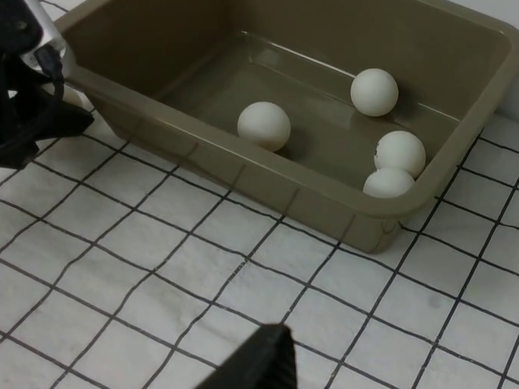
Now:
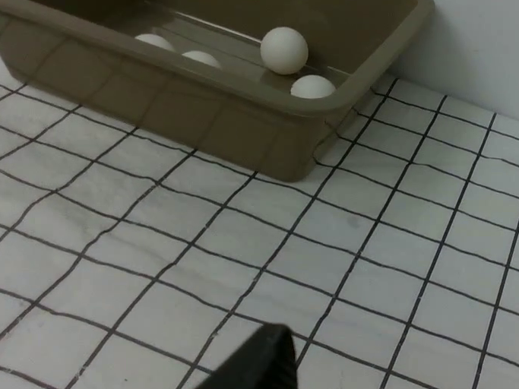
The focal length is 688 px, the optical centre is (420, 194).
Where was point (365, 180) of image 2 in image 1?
[449, 248]
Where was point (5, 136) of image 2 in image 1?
[110, 206]
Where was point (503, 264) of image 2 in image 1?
out of view
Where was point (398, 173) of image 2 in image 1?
[483, 238]
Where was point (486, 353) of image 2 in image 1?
out of view
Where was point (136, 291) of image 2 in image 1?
out of view
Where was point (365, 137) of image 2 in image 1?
[452, 191]
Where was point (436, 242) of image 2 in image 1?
[517, 327]
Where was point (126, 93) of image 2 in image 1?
[216, 166]
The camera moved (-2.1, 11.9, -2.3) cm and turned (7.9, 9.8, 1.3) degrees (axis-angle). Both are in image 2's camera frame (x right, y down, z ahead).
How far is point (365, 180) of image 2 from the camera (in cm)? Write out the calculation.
In image 1: (449, 248)
Lens distortion: small
Without the rotation = (449, 248) rotated by (-7.9, -9.8, -1.3) degrees = (332, 347)
Disparity in y = 347 - 180 = 167 px
Pixels from centre = 347 - 194 = 153 px
Depth = (focal length * move down - pixels from centre * move ahead) / disparity = (688 * 11.9 - 153 * (-2.3)) / 167 = (8187.2 - (-351.9)) / 167 = 8539.1 / 167 = 51.1 cm
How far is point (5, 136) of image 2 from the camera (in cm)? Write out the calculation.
In image 1: (110, 206)
Lens distortion: small
Without the rotation = (110, 206) rotated by (-7.9, -9.8, -1.3) degrees = (-49, 317)
Disparity in y = 317 - 136 = 181 px
Pixels from centre = 317 - 194 = 123 px
Depth = (focal length * move down - pixels from centre * move ahead) / disparity = (688 * 11.9 - 123 * (-2.3)) / 181 = (8187.2 - (-282.9)) / 181 = 8470.1 / 181 = 46.8 cm
